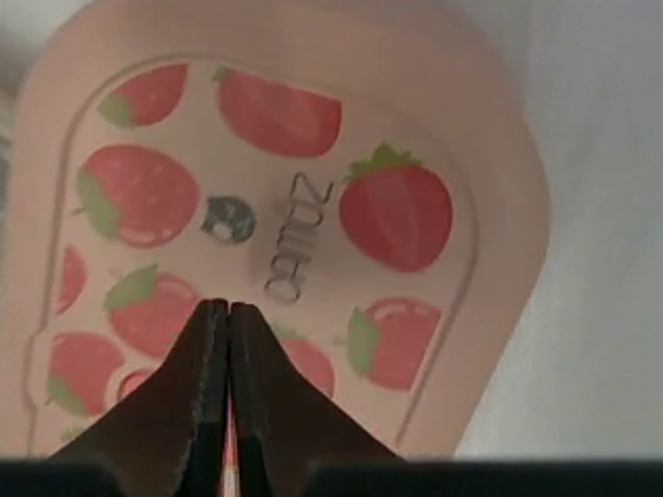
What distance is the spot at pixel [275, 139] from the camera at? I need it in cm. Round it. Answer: That's 14 cm.
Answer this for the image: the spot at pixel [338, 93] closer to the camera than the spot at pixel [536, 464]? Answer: no
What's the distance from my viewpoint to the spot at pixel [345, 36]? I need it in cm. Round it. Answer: Approximately 13 cm.
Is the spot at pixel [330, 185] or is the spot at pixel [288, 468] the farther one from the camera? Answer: It would be the spot at pixel [330, 185].
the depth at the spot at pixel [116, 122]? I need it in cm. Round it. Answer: Its depth is about 15 cm.
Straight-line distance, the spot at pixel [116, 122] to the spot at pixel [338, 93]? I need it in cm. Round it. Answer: Close to 4 cm.
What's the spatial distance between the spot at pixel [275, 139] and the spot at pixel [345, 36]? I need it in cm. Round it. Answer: Roughly 2 cm in a straight line.
